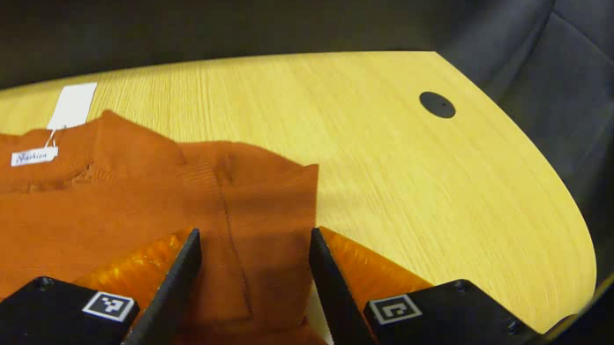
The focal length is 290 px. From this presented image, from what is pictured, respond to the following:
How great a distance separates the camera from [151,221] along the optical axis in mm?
174

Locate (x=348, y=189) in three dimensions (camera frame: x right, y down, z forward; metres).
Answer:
(0.035, 0.017, 0.235)

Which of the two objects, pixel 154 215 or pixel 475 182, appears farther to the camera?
pixel 475 182

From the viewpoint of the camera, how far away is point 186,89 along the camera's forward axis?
272 mm

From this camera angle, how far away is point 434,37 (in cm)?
37.6

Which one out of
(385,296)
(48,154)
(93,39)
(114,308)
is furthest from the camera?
(93,39)

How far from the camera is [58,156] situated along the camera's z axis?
0.18 metres

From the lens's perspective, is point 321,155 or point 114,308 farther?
point 321,155

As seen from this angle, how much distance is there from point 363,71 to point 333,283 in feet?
1.06

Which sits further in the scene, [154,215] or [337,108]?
[337,108]

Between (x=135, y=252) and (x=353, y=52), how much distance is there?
38.9cm

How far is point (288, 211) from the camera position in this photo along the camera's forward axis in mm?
200

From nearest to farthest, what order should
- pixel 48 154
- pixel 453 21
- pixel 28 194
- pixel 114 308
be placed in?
1. pixel 114 308
2. pixel 28 194
3. pixel 48 154
4. pixel 453 21

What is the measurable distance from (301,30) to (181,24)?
140 millimetres

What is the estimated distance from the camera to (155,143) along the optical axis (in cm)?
20.7

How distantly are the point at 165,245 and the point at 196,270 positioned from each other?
0.93 inches

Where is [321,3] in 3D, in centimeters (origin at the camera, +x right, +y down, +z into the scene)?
(2.3, -20.4, 25.3)

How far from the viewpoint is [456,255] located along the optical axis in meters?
0.21

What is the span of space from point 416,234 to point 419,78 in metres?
0.27

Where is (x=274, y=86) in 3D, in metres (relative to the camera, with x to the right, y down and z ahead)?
(-0.035, -0.108, 0.301)

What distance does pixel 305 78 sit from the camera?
319 mm

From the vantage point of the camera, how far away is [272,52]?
31.7 cm

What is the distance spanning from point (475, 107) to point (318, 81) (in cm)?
24.9
